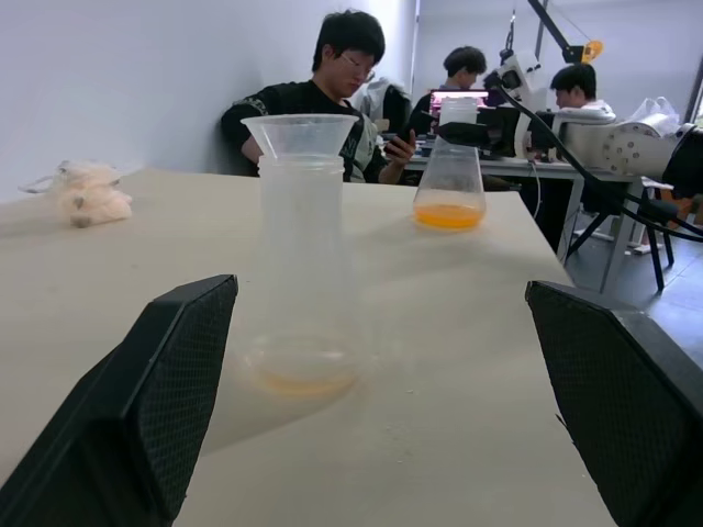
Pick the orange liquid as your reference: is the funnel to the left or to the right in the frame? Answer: Left
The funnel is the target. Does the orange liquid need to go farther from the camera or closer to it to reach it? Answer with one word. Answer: Closer
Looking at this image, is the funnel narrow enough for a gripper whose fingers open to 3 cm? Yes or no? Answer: Yes
